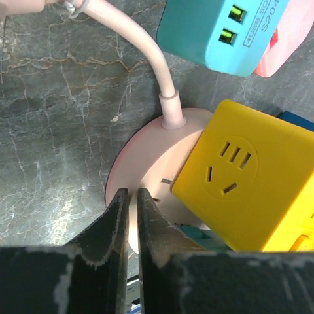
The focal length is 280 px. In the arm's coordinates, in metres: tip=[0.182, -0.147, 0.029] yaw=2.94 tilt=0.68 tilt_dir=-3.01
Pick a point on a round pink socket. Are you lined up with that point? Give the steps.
Round pink socket: pixel (137, 163)
Spot straight below the gripper: (112, 174)
Error right in the picture ≈ 0.009 m
Error up in the picture ≈ 0.012 m
Picture right, in the arm's axes = (cos(yaw), sin(yaw)) = (cos(2.94), sin(2.94)) = (-0.980, 0.200)
Picture up, in the arm's axes = (-sin(yaw), cos(yaw)) = (-0.200, -0.980)
Move = error right × picture right + error up × picture up = 0.009 × (-0.980, 0.200) + 0.012 × (-0.200, -0.980) = (-0.011, -0.010) m
New position = tip + move = (0.182, -0.147) + (-0.011, -0.010) = (0.171, -0.157) m
Length of the move = √((-0.011)² + (-0.010)²) = 0.015 m
Lined up (within 0.02 m)? 0.015 < 0.02, so yes
